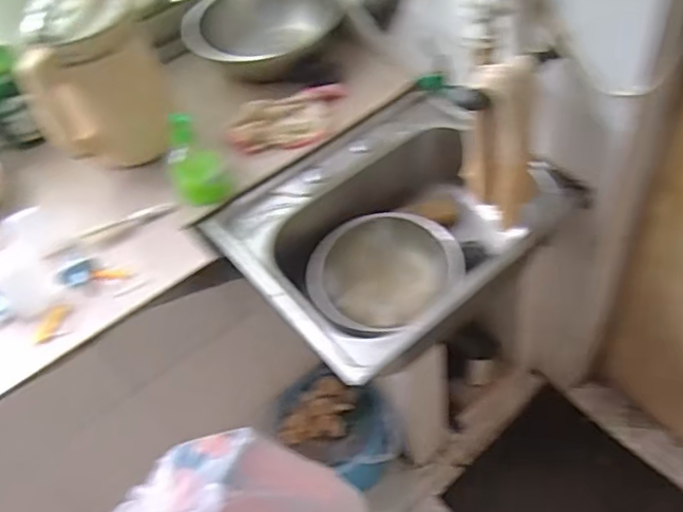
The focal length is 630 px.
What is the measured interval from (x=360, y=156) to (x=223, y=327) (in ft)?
1.219

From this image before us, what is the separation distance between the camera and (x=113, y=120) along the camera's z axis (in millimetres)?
1054

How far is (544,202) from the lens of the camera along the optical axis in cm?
98.6

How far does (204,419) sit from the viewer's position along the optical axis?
1.159 m

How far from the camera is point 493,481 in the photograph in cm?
134.9

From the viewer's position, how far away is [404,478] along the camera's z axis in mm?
1413

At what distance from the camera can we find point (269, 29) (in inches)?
48.02

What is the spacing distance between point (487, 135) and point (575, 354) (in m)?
0.720

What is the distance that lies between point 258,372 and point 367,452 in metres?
0.270

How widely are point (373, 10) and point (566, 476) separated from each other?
101.4 cm

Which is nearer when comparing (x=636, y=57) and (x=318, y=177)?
(x=636, y=57)

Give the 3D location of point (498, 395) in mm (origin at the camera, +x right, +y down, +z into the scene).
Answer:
(367, 319, 1428)

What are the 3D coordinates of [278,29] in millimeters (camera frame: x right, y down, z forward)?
(-118, -443, 1215)

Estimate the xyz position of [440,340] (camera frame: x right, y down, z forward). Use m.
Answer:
(0.174, 0.143, 1.066)

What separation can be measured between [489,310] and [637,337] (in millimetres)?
303

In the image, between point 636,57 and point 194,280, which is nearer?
point 636,57

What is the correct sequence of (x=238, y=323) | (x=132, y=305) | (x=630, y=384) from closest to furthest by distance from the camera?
(x=132, y=305) < (x=238, y=323) < (x=630, y=384)

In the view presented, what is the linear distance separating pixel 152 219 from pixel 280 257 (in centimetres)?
21.4

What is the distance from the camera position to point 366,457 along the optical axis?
1.216 metres

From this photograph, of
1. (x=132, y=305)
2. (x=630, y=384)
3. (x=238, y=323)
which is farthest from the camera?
(x=630, y=384)

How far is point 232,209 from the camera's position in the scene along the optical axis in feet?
3.452

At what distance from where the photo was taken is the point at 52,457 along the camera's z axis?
1.042 m

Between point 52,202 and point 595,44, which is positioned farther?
point 52,202
